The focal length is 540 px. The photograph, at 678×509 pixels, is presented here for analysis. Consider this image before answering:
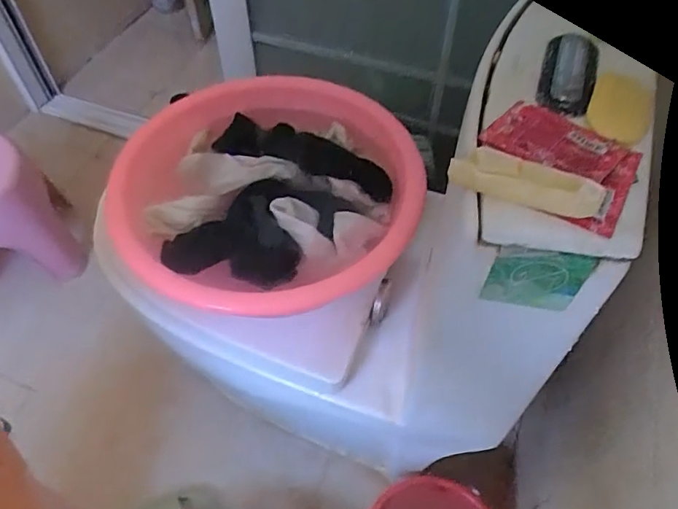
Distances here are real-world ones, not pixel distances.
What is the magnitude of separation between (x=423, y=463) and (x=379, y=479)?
7.32 inches

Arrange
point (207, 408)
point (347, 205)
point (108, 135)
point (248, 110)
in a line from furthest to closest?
point (108, 135), point (207, 408), point (248, 110), point (347, 205)

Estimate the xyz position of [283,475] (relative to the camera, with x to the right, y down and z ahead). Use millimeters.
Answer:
(-107, 425, 1033)

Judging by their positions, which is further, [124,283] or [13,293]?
[13,293]

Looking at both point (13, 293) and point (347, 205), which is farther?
point (13, 293)

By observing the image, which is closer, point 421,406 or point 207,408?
point 421,406

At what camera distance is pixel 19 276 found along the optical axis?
124.5cm

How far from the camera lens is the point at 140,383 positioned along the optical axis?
3.728 ft

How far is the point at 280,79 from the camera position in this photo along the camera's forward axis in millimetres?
787

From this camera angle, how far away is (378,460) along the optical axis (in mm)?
1009

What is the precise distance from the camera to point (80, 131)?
70.08 inches

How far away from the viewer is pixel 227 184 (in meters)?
0.72

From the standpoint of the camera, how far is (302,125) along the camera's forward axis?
805mm

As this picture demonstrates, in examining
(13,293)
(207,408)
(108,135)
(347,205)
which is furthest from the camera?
(108,135)

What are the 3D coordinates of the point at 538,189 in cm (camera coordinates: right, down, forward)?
(12.9, -4.2, 34.9)

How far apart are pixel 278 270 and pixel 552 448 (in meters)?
0.69

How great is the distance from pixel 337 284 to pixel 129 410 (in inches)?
28.68

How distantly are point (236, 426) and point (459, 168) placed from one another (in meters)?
0.87

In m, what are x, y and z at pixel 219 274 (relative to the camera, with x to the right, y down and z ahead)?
(-0.141, 0.024, 0.634)

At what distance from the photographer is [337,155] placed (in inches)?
28.08

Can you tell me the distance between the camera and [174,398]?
1.09 meters

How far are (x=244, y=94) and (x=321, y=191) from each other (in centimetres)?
19.4

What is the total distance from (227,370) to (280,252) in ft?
0.67
